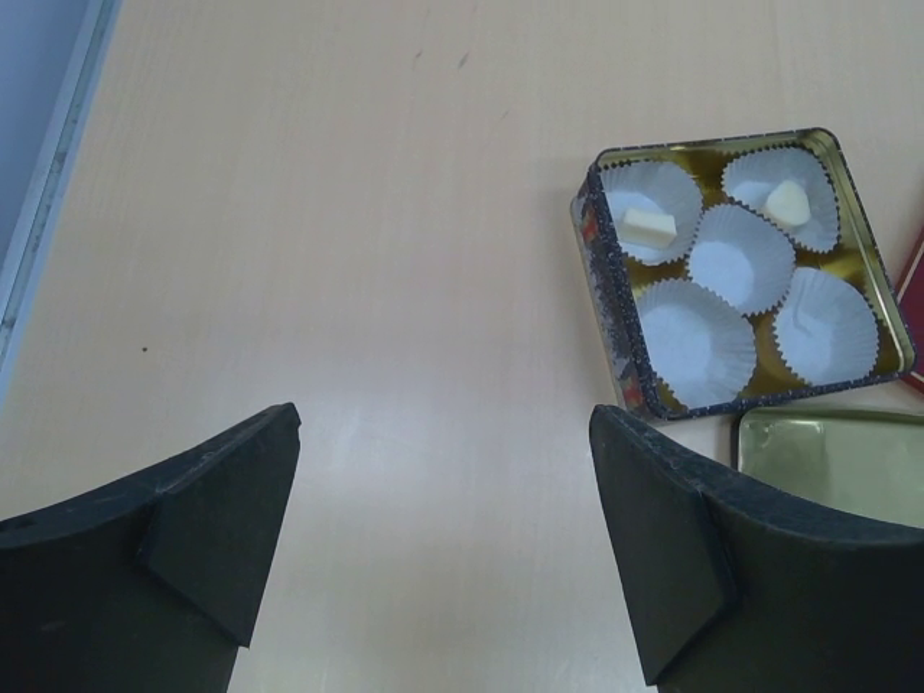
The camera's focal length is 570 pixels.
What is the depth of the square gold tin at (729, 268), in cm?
36.4
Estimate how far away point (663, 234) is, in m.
0.37
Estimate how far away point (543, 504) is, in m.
0.34
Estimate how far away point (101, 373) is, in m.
0.33
